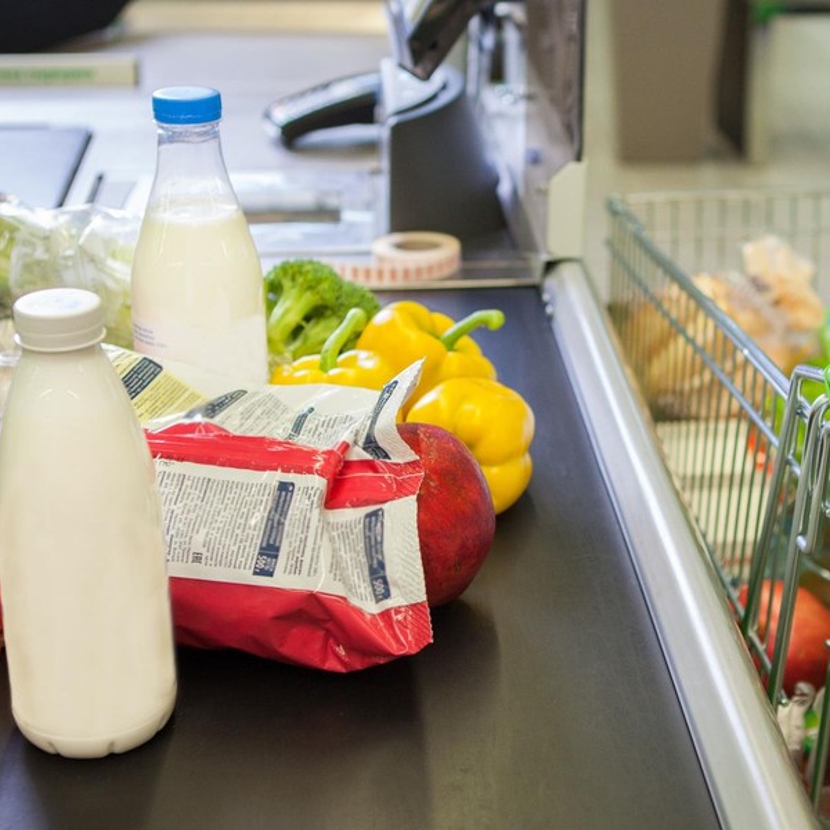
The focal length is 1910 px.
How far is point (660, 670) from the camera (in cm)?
134.4
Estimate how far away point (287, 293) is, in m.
1.701
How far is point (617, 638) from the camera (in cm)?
138.1
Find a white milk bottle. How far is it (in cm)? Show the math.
Location: (79, 541)
Edge pixels: (56, 289), (98, 754)
Apparent size = sqrt((98 - 56)^2 + (754 - 289)^2) = 467 px
True size: about 27.4 cm
Distance from the camera = focal length * true size / apparent size = 1910 * 27.4 / 467 = 112.1 cm
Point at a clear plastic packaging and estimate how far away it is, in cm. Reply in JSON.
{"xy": [24, 249], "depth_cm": 163.8}
